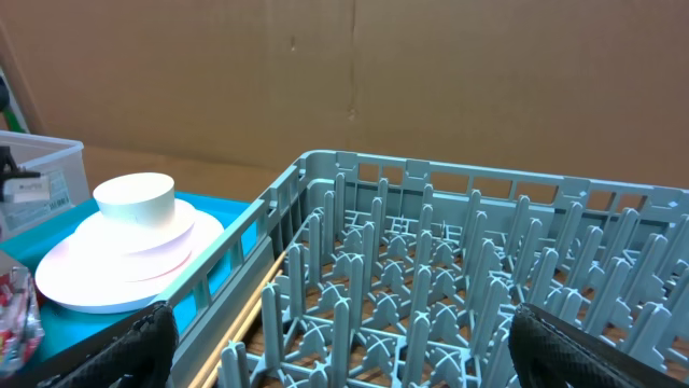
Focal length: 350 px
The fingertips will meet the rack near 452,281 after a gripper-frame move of 11 cm to the right, 16 cm down and 22 cm forward.
